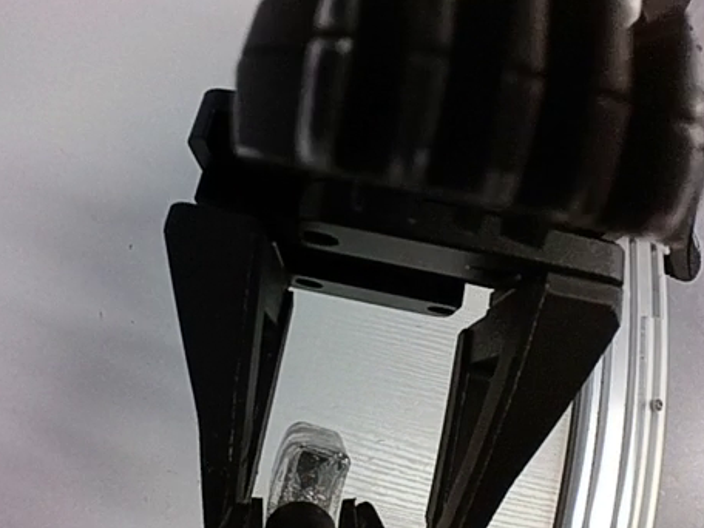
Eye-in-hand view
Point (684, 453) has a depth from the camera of 16 inches.
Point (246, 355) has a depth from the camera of 4 inches.
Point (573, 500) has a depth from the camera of 14 inches.
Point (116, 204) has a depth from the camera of 15 inches.
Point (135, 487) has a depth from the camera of 12 inches.
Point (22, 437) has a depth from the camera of 12 inches.
